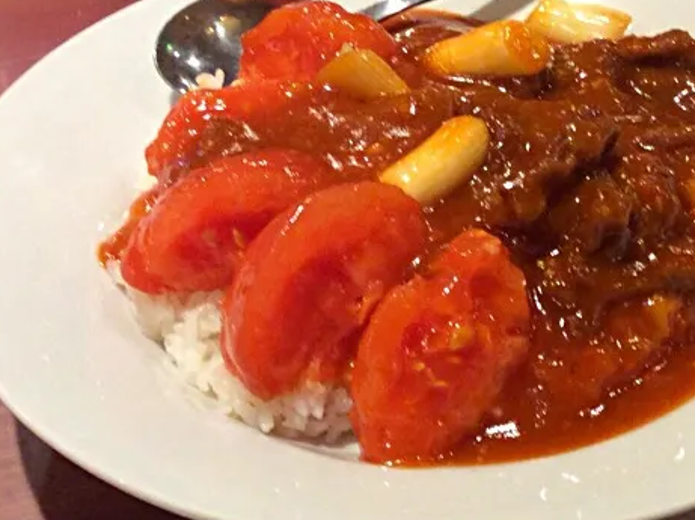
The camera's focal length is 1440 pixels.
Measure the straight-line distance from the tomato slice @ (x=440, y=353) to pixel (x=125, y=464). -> 0.080 m
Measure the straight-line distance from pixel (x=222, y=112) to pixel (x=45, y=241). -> 0.061 m
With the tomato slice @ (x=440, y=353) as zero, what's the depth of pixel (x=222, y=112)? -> 0.056 m
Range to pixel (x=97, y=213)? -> 0.407 m
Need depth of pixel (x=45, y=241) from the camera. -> 0.389 m
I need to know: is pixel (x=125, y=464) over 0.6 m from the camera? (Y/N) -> N
